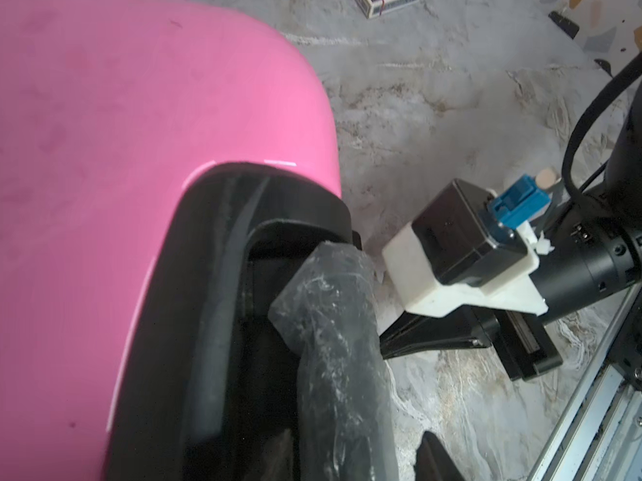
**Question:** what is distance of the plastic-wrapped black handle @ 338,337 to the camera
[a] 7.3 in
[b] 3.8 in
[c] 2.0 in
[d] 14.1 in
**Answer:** b

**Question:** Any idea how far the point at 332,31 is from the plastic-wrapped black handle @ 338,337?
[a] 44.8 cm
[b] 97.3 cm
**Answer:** a

